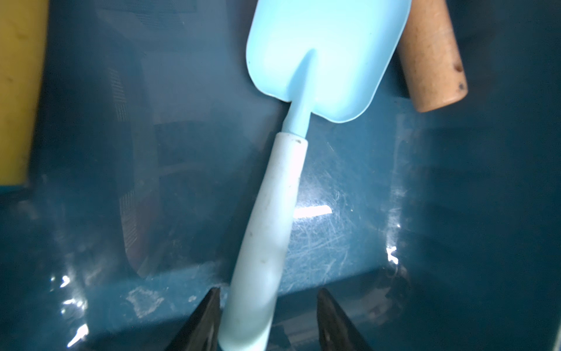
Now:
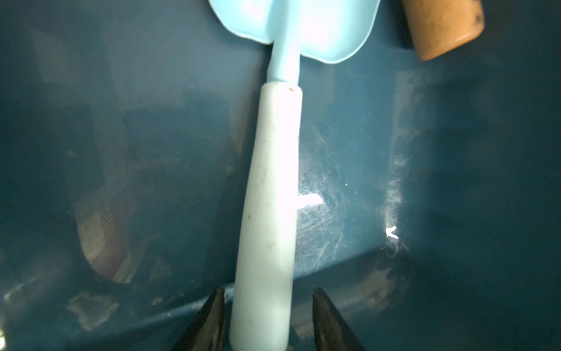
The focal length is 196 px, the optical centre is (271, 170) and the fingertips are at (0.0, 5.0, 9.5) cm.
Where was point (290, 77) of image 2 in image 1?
[300, 131]
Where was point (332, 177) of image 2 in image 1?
[339, 203]
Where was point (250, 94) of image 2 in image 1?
[269, 135]
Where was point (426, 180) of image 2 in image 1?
[424, 211]
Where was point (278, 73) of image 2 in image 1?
[291, 127]
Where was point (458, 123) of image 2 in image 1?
[450, 165]
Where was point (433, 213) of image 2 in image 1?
[430, 240]
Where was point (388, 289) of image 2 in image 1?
[387, 306]
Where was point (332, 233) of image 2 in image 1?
[338, 252]
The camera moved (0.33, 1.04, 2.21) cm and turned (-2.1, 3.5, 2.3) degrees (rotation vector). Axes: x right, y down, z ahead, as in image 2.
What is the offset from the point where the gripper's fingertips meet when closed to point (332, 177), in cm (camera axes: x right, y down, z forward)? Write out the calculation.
Match in image 1: (339, 203)
Lens distortion: small, but non-square pixels can throw off triangulation
Depth by eye ≈ 10.8 cm
Right of the camera = (x - centre x) × depth / focal length = (332 - 271) × 10.8 / 196 = 3.4 cm
Down from the camera = (y - centre y) × depth / focal length = (177 - 170) × 10.8 / 196 = 0.4 cm
From the fingertips = (right, down, depth) - fingertips = (3.4, 0.4, 10.8) - (0.0, 5.0, 9.5) = (3.4, -4.6, 1.3) cm
Would the fingertips close on that exact spot? no
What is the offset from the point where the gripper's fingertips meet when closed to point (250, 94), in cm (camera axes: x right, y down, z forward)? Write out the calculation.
Match in image 1: (269, 135)
Lens distortion: small
Without the rotation = (269, 135) rotated by (2.1, -3.5, -2.3) degrees = (255, 128)
Shift in y = 128 - 94 = 34 px
Pixels from centre = 128 - 170 = -42 px
Depth = (focal length × move down - pixels from centre × move ahead) / shift = (196 × 1.04 - (-42) × 2.21) / 34 = (203.84 - (-92.82)) / 34 = 296.66 / 34 = 8.7 cm
Right of the camera ≈ -0.9 cm
Down from the camera ≈ -3.2 cm
From the fingertips = (right, down, depth) - fingertips = (-0.9, -3.2, 8.7) - (0.0, 5.0, 9.5) = (-0.9, -8.2, -0.8) cm
Would the fingertips close on that exact spot? no
